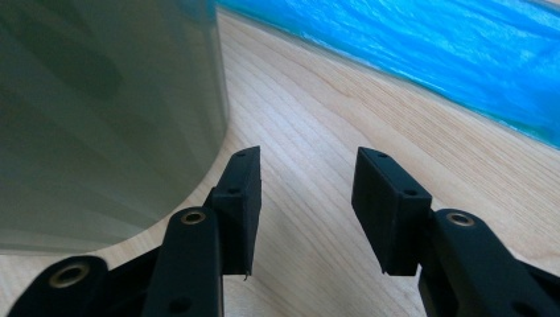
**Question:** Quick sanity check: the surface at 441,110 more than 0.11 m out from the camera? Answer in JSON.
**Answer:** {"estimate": true}

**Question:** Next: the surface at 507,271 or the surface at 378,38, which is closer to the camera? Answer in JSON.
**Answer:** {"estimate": "surface at 507,271"}

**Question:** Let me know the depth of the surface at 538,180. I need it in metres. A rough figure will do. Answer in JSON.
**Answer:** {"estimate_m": 0.16}

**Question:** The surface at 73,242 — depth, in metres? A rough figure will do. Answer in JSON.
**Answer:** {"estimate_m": 0.13}

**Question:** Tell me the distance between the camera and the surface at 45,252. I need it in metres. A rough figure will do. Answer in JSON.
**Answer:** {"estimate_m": 0.14}

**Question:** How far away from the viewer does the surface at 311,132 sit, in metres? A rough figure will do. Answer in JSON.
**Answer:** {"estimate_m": 0.17}

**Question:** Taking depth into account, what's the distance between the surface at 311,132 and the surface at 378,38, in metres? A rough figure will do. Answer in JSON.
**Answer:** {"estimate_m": 0.09}

